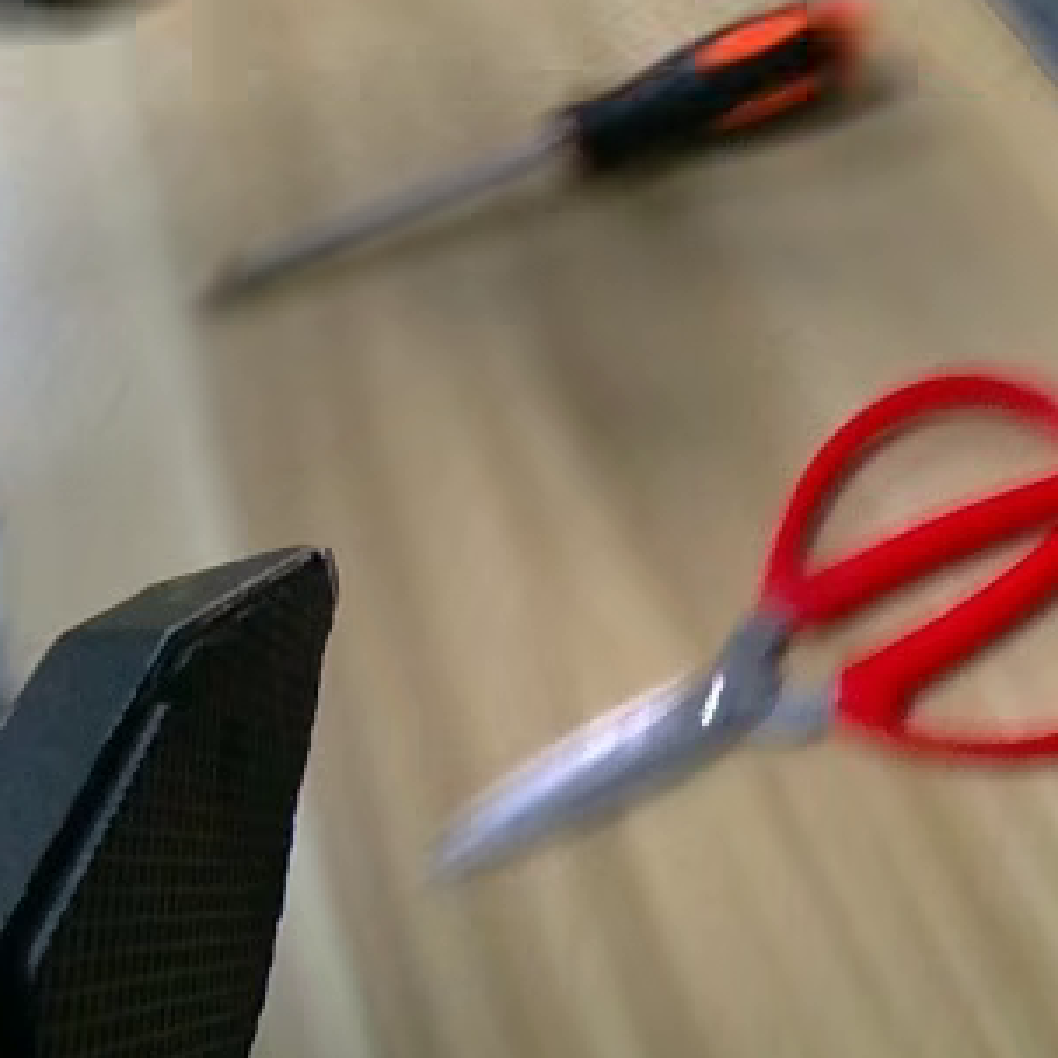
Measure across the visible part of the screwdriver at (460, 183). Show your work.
Real span ~ 18.1 cm
Edge pixels: (219, 276), (865, 30)
Span in pixels = sqrt((865 - 219)**2 + (276 - 30)**2) = 691 px
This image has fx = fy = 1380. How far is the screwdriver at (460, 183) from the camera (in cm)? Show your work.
Distance = focal length * real span / span in pixels = 1380 * 18.1 / 691 = 36.1 cm
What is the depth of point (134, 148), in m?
0.37
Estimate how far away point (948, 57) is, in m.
0.38
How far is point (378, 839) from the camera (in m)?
0.27
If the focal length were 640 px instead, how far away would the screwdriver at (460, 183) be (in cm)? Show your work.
Distance = focal length * real span / span in pixels = 640 * 18.1 / 691 = 16.8 cm
